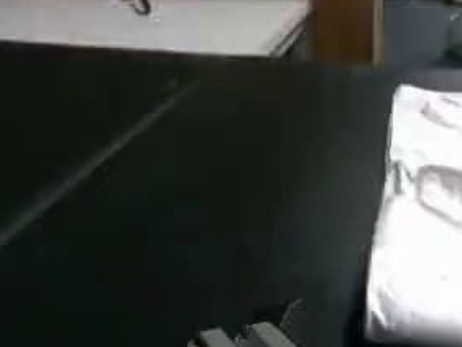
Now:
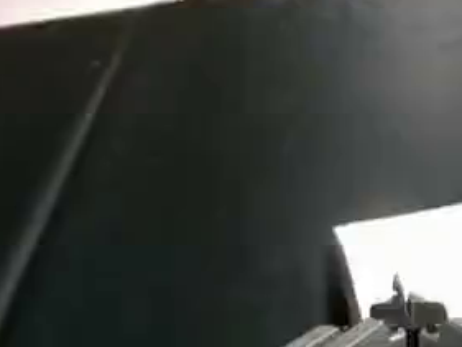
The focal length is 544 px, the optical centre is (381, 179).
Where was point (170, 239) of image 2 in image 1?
[189, 229]
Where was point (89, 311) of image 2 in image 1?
[80, 273]
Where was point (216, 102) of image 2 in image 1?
[275, 131]
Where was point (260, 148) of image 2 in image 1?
[307, 174]
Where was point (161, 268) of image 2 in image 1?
[170, 252]
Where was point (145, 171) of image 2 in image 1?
[186, 170]
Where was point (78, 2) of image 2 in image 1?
[176, 45]
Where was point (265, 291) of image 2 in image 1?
[273, 296]
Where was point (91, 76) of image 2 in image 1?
[165, 92]
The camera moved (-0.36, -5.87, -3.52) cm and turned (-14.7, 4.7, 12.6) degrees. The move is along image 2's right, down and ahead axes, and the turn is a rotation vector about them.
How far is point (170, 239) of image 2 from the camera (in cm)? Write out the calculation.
Match in image 1: (189, 229)
Lens distortion: small
Without the rotation = (189, 229) rotated by (14.7, -4.7, -12.6) degrees = (138, 136)
Parallax in y = 136 - 239 = -103 px
Pixels from centre = 136 - 179 = -43 px
Depth = (focal length * move down - pixels from centre * move ahead) / parallax = (544 * (-5.87) - (-43) * (-3.52)) / (-103) = (-3193.28 - 151.36) / (-103) = -3344.64 / (-103) = 32.5 cm
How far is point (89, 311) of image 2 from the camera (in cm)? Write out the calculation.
Match in image 1: (80, 273)
Lens distortion: small
Without the rotation = (80, 273) rotated by (14.7, -4.7, -12.6) degrees = (42, 204)
Parallax in y = 204 - 311 = -107 px
Pixels from centre = 204 - 179 = 25 px
Depth = (focal length * move down - pixels from centre * move ahead) / parallax = (544 * (-5.87) - 25 * (-3.52)) / (-107) = (-3193.28 - (-88)) / (-107) = -3105.28 / (-107) = 29.0 cm
